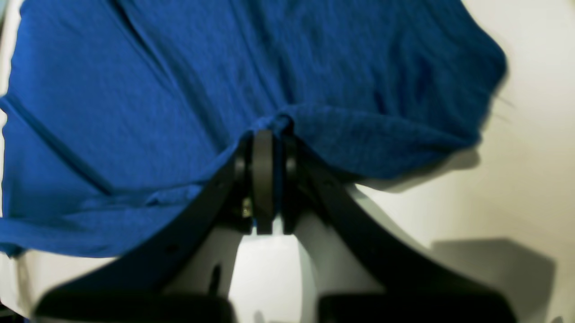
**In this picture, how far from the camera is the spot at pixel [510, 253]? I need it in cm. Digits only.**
12

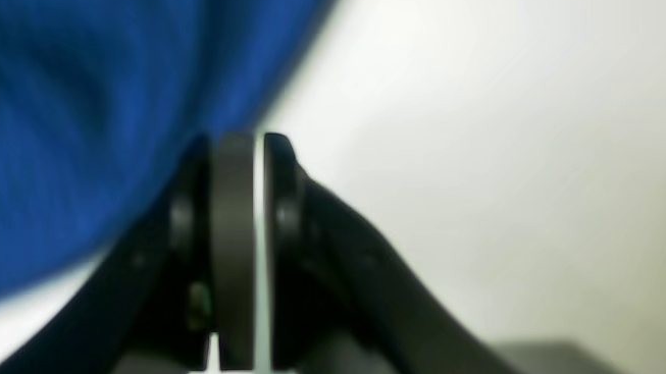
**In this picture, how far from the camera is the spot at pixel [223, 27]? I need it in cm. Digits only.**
17

